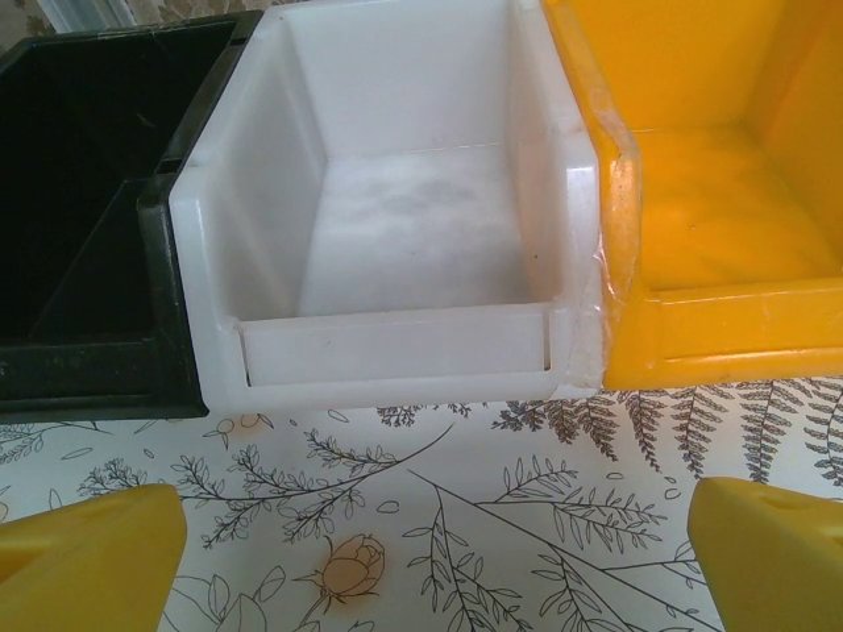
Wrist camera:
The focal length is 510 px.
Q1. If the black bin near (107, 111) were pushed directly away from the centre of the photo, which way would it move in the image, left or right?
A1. left

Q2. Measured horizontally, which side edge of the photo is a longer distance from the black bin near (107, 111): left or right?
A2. right

